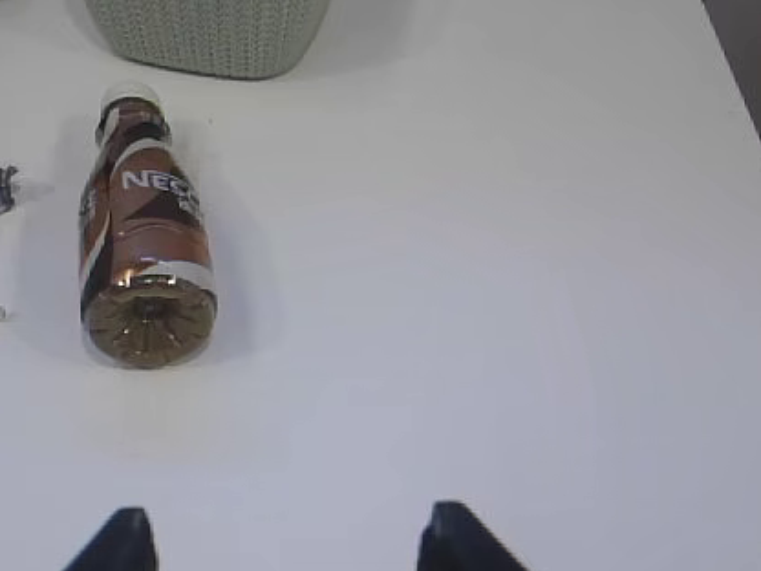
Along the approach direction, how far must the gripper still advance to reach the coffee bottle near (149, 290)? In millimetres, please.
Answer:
The coffee bottle near (149, 290) is 242 mm ahead.
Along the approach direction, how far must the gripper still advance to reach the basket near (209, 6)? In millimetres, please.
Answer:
The basket near (209, 6) is 425 mm ahead.
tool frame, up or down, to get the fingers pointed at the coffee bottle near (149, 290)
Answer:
The gripper should go down.
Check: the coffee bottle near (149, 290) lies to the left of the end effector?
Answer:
Yes.
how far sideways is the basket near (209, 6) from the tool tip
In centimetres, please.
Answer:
Around 3.2 cm to the left.
